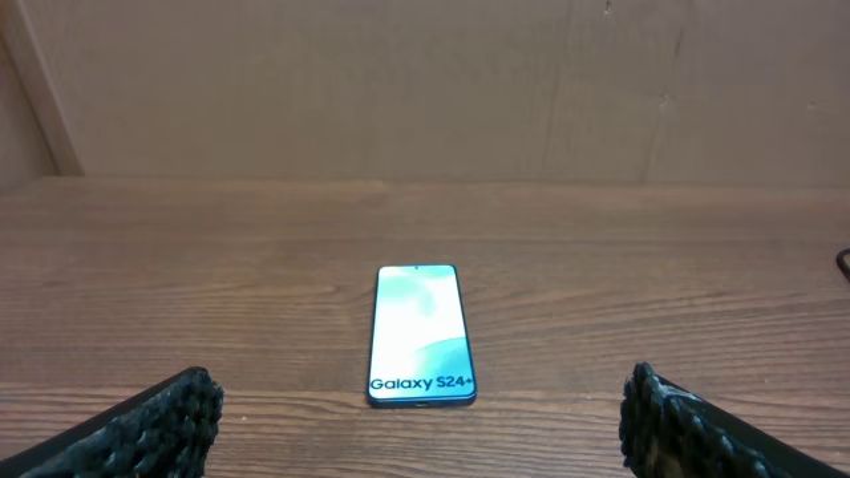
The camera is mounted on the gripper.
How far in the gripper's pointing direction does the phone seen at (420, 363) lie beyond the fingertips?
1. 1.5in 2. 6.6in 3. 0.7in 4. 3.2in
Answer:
2
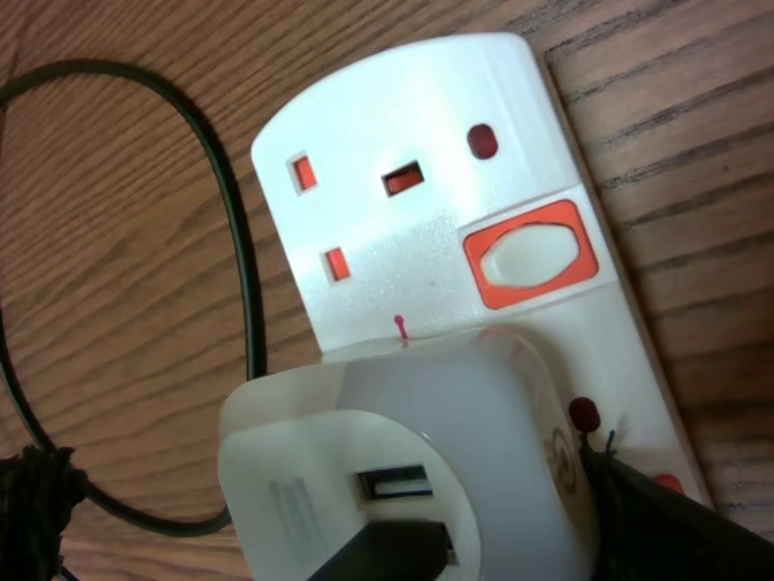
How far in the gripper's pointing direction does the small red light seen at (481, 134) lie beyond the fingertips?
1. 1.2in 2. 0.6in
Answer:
1
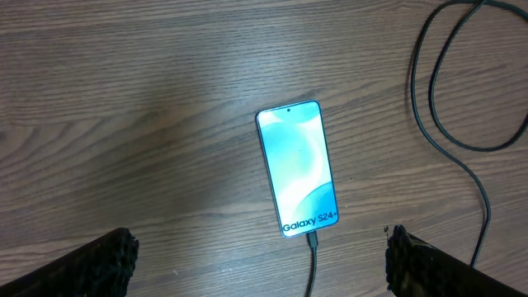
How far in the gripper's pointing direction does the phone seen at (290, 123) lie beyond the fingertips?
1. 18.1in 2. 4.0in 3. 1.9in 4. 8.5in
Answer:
4
